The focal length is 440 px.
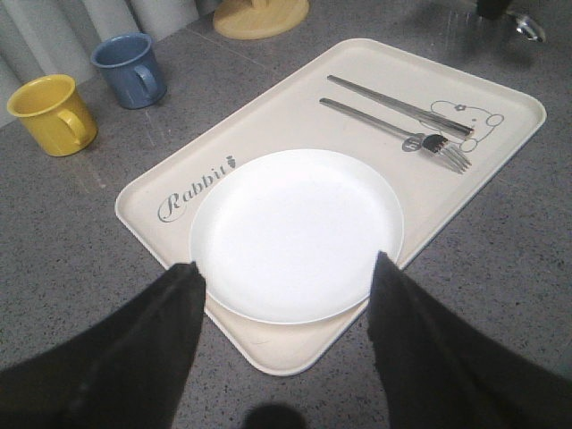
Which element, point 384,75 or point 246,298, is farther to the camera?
point 384,75

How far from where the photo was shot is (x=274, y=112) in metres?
0.51

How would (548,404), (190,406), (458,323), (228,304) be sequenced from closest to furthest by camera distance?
1. (548,404)
2. (458,323)
3. (190,406)
4. (228,304)

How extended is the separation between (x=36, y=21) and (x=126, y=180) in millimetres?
253

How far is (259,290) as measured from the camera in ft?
1.17

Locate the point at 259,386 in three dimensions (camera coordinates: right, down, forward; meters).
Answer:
(-0.019, 0.135, 0.311)

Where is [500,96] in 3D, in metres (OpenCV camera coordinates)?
(0.227, -0.104, 0.469)

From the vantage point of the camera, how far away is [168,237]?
41.1 centimetres

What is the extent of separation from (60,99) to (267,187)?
0.28 m

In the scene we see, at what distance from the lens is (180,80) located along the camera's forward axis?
1.943 ft

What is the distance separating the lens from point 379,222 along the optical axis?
0.38m

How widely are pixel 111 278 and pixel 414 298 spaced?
35.3 centimetres

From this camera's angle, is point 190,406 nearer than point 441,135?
Yes

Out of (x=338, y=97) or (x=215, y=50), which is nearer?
(x=338, y=97)

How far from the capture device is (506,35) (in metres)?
0.55

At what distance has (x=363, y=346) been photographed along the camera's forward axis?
31.9cm

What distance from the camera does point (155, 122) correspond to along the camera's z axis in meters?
0.54

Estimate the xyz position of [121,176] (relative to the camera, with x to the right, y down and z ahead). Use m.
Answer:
(-0.180, -0.020, 0.481)

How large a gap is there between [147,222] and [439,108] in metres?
0.33

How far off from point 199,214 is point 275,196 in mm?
74

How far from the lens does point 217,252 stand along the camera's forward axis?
38.6 cm

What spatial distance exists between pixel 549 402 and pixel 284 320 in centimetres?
27.9

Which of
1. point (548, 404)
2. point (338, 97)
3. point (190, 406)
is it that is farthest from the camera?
point (338, 97)
